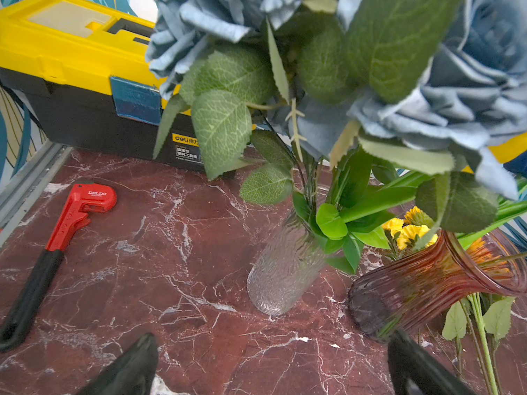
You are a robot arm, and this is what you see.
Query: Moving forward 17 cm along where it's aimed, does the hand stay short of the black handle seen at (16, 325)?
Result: No
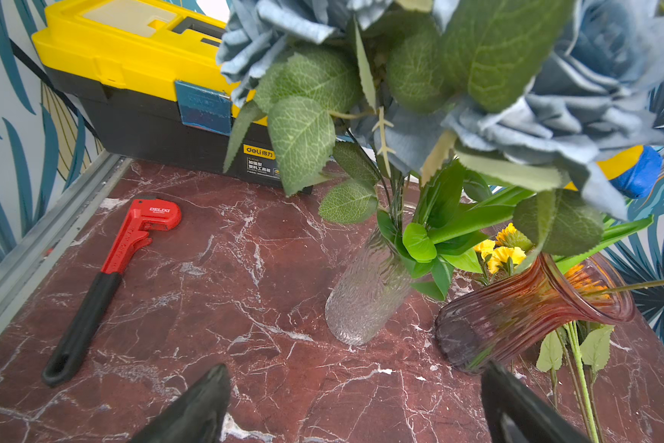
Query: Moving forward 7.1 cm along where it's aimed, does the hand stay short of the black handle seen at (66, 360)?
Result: Yes
